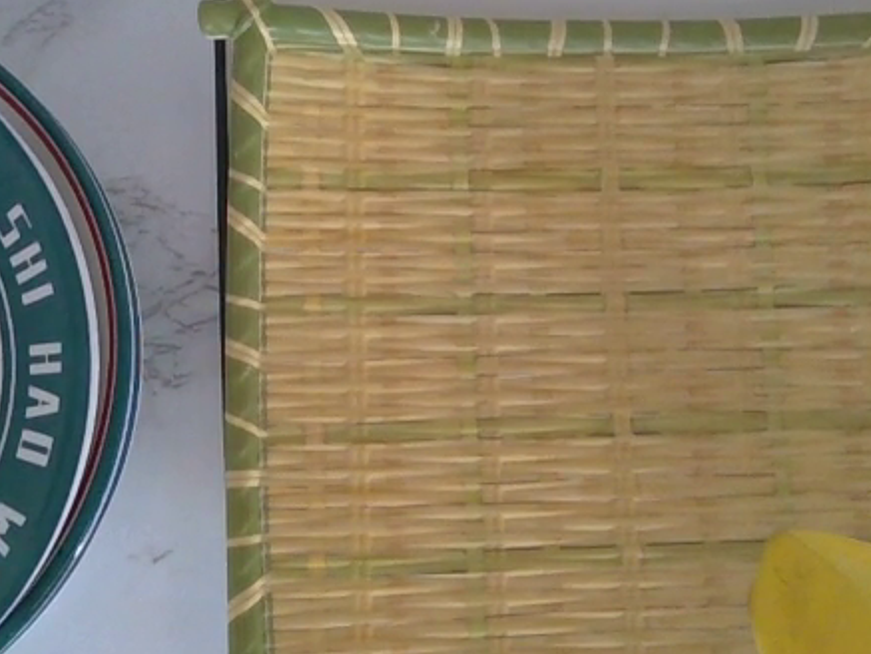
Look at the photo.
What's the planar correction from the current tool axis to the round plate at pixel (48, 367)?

left: 0.077 m and down: 0.030 m

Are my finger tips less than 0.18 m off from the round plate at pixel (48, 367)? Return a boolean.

true

